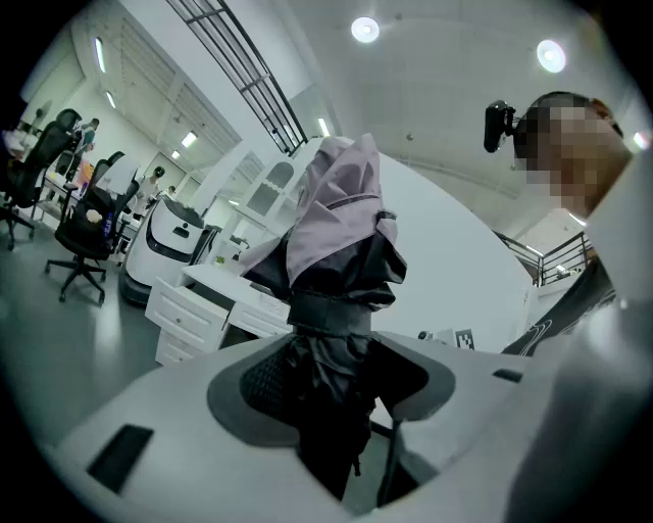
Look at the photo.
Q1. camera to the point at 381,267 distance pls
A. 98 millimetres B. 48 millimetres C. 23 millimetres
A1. A

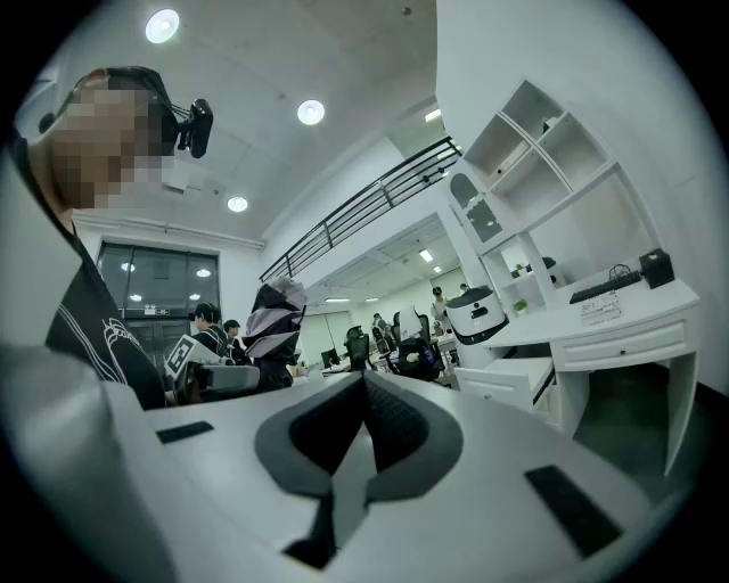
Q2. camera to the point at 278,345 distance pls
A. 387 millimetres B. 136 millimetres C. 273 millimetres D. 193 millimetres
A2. D

